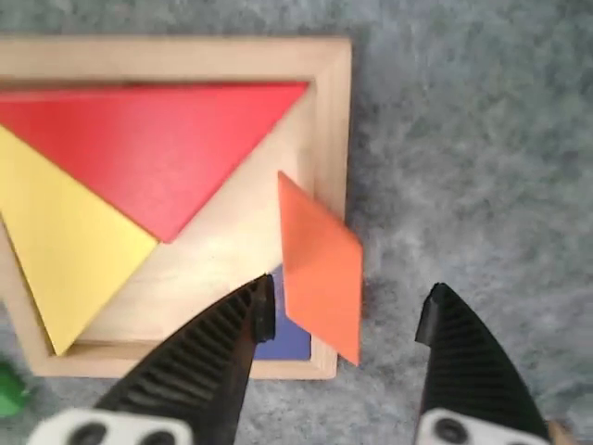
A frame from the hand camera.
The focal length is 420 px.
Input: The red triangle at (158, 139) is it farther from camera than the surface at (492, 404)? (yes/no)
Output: Yes.
